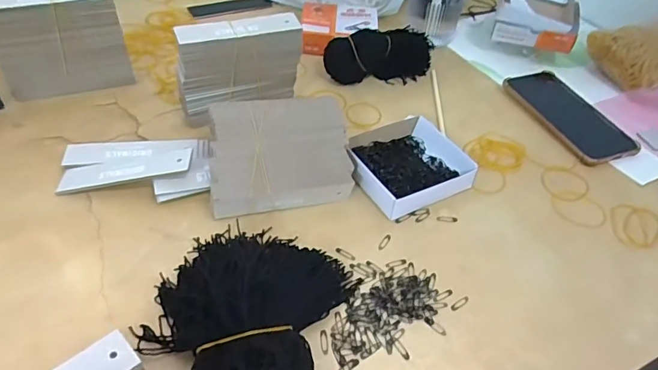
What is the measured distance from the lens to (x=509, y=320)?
374mm

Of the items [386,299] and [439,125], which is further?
[439,125]

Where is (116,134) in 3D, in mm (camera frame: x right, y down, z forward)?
(-229, -54, 509)

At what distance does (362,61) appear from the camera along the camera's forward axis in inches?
24.00

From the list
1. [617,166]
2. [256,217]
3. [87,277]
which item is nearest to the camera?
[87,277]

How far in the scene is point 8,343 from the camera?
1.103 feet

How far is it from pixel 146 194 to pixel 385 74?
1.139ft

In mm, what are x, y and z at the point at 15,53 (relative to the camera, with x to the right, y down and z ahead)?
(-330, -138, 496)

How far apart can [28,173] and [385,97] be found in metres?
0.407

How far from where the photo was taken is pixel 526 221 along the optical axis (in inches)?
18.14

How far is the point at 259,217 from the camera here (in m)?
0.435

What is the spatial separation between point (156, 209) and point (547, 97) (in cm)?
52.6

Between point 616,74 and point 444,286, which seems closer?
point 444,286

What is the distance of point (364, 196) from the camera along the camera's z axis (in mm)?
471

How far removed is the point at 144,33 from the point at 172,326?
46.0 centimetres

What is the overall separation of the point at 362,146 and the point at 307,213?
0.347 feet

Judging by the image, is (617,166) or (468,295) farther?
(617,166)

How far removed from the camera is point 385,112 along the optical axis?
1.911 ft

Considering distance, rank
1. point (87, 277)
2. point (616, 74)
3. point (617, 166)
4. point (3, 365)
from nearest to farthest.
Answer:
1. point (3, 365)
2. point (87, 277)
3. point (617, 166)
4. point (616, 74)

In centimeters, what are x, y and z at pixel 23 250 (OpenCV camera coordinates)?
(-25.4, 5.5, 39.1)

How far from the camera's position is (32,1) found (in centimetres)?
47.3

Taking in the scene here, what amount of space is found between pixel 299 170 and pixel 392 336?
16.8 centimetres

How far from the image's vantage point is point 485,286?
395mm
